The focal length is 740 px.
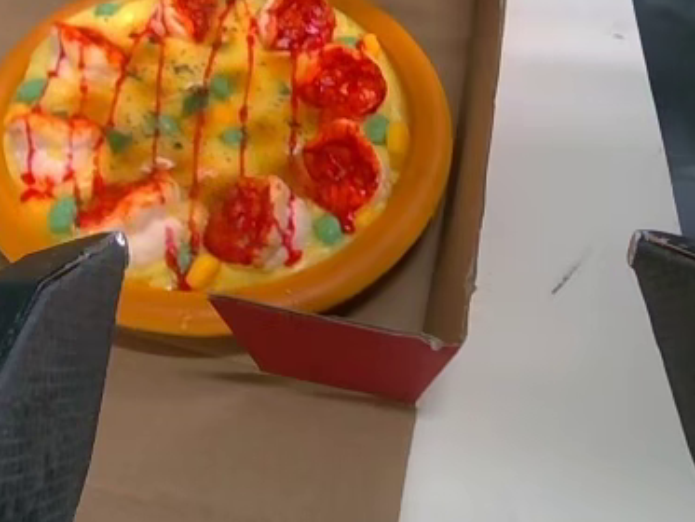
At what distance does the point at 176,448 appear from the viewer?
0.676ft

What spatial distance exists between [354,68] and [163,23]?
3.08 inches

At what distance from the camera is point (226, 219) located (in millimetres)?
227

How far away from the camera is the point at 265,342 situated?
20.0 cm

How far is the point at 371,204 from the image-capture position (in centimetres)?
23.5

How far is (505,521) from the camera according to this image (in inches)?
8.13

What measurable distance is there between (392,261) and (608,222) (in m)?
0.09

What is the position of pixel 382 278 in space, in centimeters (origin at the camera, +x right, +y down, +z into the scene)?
(1.1, 0.5, 23.9)

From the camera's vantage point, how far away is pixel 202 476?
203mm

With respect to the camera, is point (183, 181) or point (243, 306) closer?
point (243, 306)

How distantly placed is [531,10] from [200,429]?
0.762 ft

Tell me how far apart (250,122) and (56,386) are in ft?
0.62

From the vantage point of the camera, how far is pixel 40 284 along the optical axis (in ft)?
0.25

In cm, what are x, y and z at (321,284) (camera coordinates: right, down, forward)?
(-0.8, 0.7, 22.1)

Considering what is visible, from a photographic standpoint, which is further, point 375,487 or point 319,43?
point 319,43

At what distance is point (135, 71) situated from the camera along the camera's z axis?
0.26 metres

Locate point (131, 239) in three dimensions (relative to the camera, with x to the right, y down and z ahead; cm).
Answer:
(-6.5, -0.6, 21.8)

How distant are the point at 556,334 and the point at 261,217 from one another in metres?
0.10

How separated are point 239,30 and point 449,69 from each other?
8.7 cm

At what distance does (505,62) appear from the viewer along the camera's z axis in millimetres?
304

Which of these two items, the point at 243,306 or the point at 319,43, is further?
the point at 319,43
